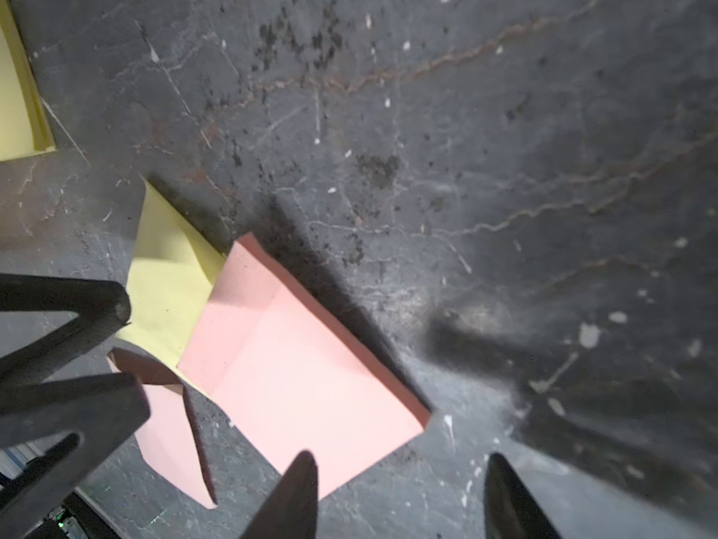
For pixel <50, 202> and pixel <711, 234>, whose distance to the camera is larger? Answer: Pixel <50, 202>.
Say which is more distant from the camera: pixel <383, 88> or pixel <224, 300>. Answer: Farther: pixel <224, 300>
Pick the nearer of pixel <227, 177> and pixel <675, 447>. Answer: Pretty sure it's pixel <675, 447>.
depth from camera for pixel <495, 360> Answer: 0.100 m.
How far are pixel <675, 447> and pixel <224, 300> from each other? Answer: Close to 0.136 m.
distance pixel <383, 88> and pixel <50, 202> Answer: My estimate is 0.220 m.
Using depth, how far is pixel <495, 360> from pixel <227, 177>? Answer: Roughly 0.104 m.
